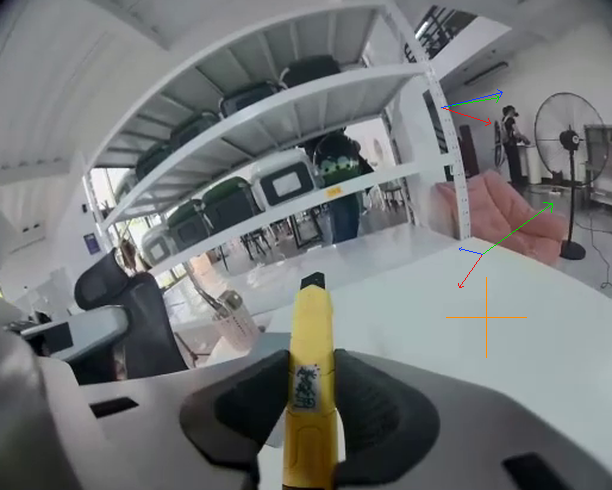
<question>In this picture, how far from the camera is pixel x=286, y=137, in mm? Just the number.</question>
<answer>1139</answer>
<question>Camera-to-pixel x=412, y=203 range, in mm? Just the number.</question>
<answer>1297</answer>
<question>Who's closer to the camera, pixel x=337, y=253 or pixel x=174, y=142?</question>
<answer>pixel x=174, y=142</answer>
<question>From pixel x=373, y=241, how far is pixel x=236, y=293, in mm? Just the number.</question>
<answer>1099</answer>
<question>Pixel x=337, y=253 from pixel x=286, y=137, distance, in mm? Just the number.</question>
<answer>877</answer>
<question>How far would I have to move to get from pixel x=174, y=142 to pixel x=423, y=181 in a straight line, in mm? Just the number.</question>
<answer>1595</answer>
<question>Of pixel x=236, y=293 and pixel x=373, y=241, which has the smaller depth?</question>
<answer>pixel x=236, y=293</answer>
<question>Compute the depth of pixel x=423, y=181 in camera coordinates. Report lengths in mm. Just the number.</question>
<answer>1139</answer>
